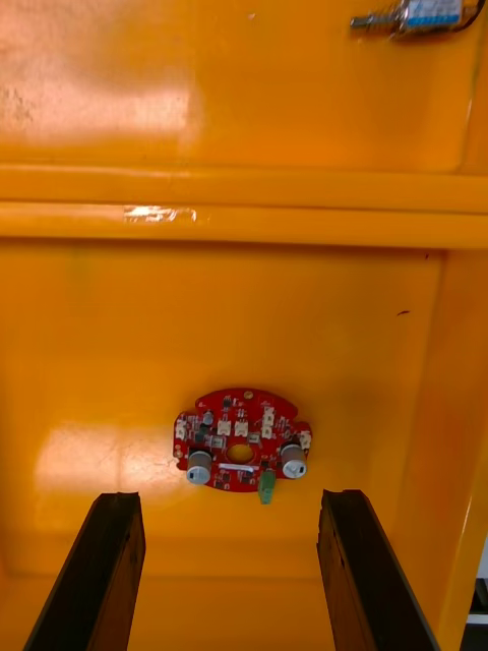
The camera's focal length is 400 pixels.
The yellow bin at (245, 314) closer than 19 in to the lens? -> Yes.
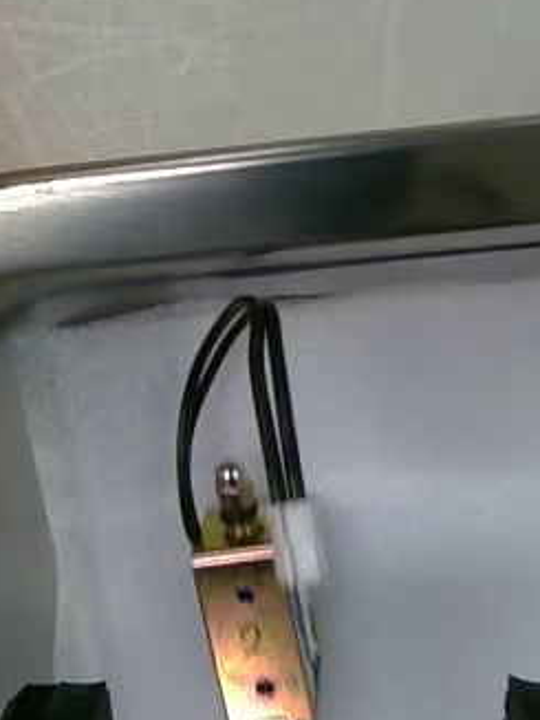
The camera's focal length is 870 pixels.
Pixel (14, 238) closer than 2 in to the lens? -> No.
